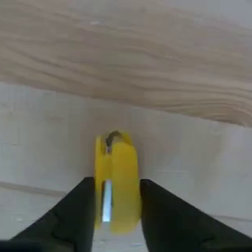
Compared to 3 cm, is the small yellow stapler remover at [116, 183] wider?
no
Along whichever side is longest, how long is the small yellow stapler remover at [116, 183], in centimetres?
4.0 cm
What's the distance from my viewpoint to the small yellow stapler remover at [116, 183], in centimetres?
9.7 cm
